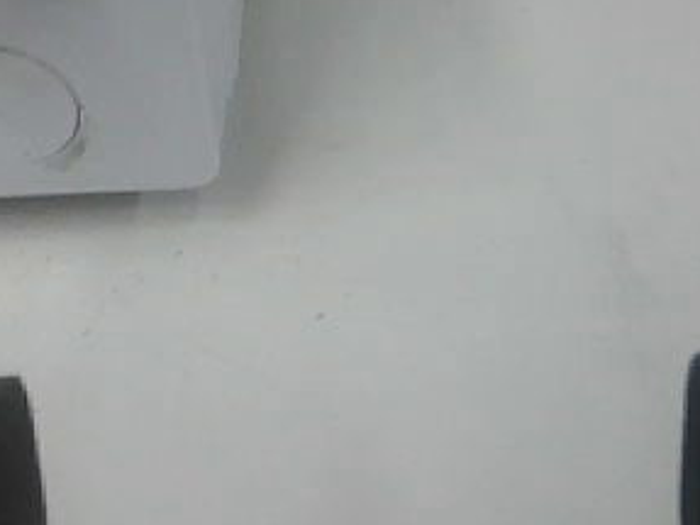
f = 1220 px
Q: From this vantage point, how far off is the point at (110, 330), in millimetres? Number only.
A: 281
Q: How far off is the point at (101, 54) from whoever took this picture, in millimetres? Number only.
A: 256
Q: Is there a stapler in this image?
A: no
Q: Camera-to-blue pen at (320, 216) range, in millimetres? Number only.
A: can't see any blue pen
